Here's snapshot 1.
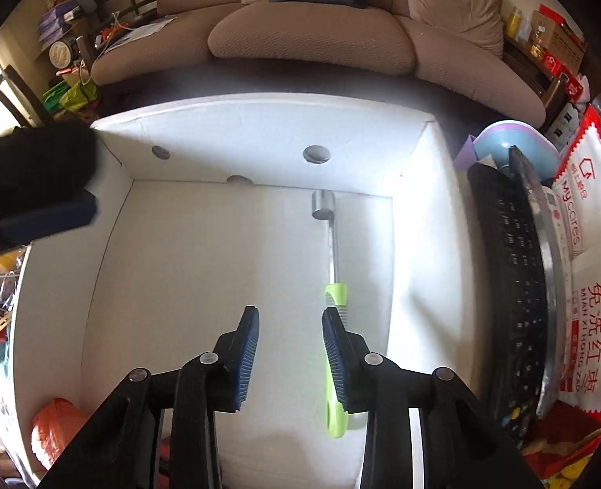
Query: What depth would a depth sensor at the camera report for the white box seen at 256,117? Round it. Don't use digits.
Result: seven inches
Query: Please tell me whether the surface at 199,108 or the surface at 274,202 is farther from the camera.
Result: the surface at 274,202
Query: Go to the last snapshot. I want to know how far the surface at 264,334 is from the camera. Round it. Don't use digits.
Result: eight inches
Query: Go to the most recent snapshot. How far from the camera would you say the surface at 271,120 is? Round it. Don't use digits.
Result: seven inches
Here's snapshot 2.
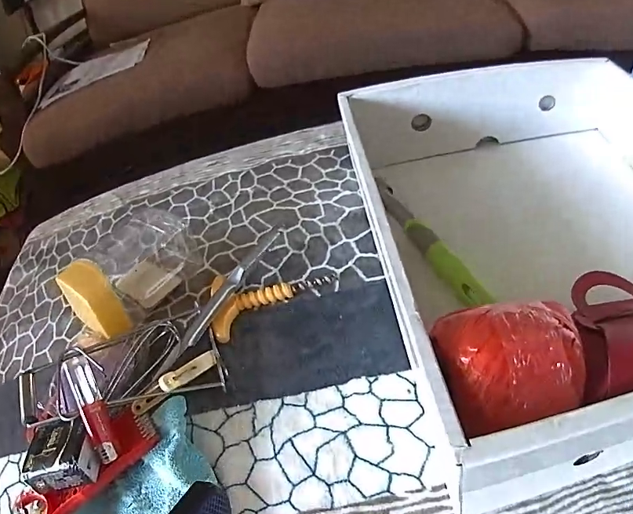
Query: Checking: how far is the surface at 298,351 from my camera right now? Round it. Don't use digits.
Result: fifteen inches
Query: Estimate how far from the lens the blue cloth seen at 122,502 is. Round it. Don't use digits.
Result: thirteen inches
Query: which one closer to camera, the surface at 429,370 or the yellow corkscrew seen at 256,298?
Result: the surface at 429,370
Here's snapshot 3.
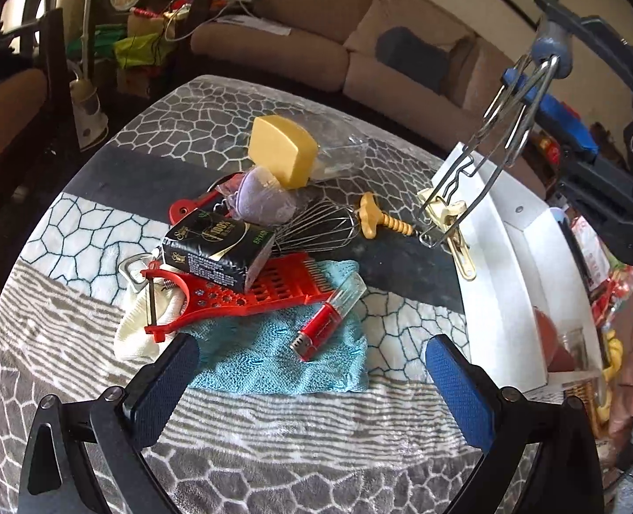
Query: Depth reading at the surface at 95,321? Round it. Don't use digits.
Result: six inches
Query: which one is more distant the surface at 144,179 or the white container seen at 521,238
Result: the white container seen at 521,238
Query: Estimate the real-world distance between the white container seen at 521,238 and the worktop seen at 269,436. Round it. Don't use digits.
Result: twenty-five inches
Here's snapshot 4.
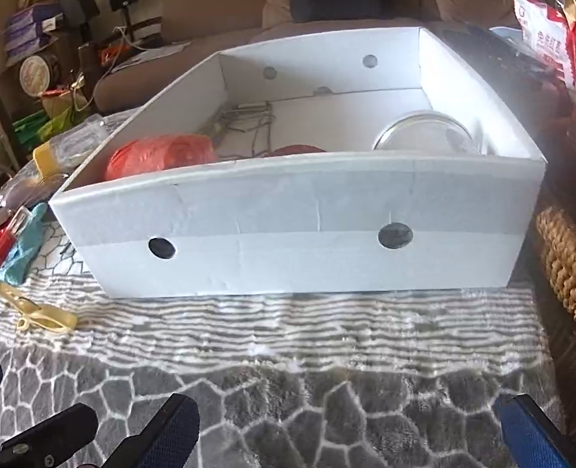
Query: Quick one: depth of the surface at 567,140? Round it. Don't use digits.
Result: eight inches
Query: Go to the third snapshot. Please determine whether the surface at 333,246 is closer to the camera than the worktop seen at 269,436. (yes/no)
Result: no
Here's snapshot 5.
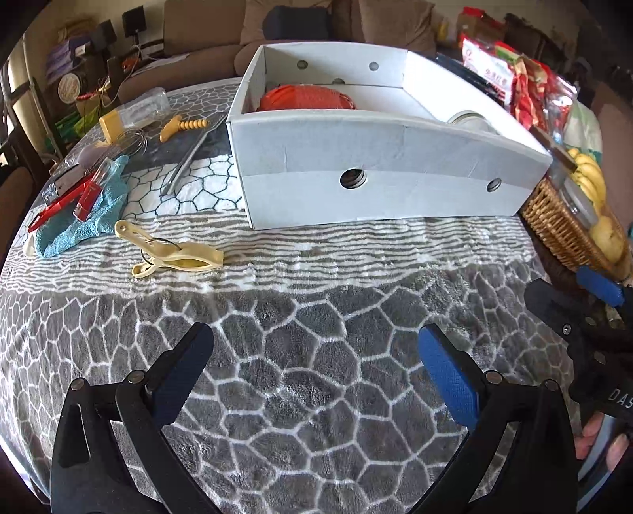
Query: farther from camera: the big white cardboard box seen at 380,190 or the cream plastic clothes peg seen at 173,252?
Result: the big white cardboard box
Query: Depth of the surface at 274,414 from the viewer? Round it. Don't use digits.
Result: five inches
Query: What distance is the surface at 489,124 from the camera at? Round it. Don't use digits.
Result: eight inches
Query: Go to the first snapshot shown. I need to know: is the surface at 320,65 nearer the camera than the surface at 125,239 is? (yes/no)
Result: no
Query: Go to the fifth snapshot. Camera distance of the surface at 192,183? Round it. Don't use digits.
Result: nine inches
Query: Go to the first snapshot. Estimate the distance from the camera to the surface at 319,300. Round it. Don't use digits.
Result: eight inches
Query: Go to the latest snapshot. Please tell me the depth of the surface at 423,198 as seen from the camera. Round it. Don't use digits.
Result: eight inches
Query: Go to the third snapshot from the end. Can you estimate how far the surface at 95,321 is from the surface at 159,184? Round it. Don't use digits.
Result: six inches
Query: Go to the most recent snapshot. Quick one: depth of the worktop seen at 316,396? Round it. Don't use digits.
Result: five inches
